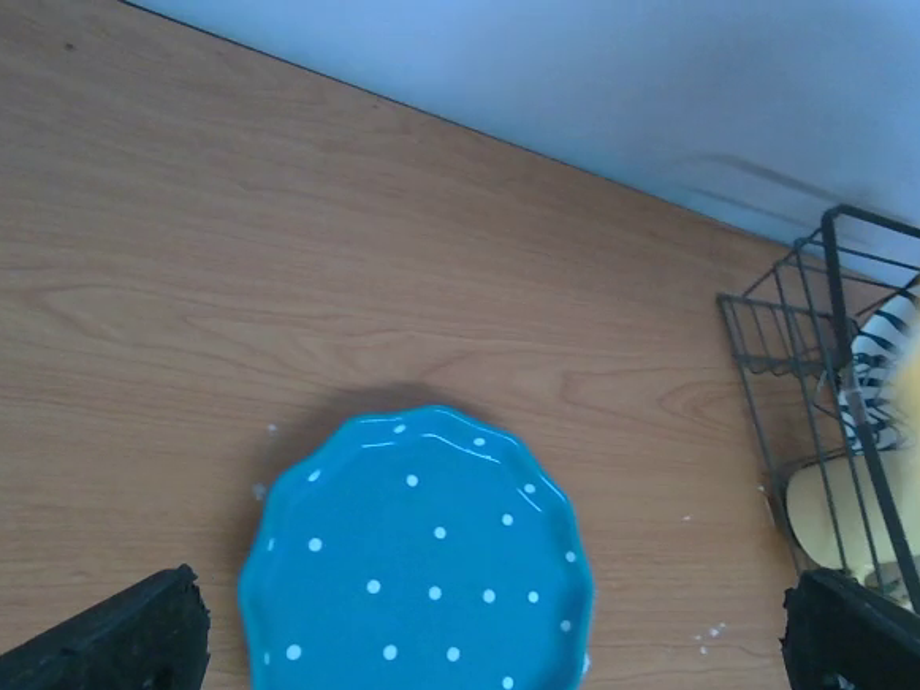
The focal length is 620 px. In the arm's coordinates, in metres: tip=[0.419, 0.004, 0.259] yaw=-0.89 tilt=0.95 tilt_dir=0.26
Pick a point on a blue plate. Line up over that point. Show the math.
Blue plate: pixel (415, 594)
Going straight down, the gripper lands at: (251, 631)
Gap right in the picture ≈ 0.083 m
Gap up in the picture ≈ 0.020 m
Picture right, in the arm's axes = (cos(yaw), sin(yaw)) = (cos(-0.89), sin(-0.89)) = (0.629, -0.777)
Picture up, in the arm's axes = (-sin(yaw), cos(yaw)) = (0.777, 0.629)
Move = gap right × picture right + gap up × picture up = 0.083 × (0.629, -0.777) + 0.020 × (0.777, 0.629) = (0.068, -0.052) m
New position = tip + move = (0.419, 0.004) + (0.068, -0.052) = (0.487, -0.048) m
Length of the move = √(0.068² + (-0.052)²) = 0.086 m
Lined up before moving (within 0.02 m)? 0.086 ≥ 0.02, so no
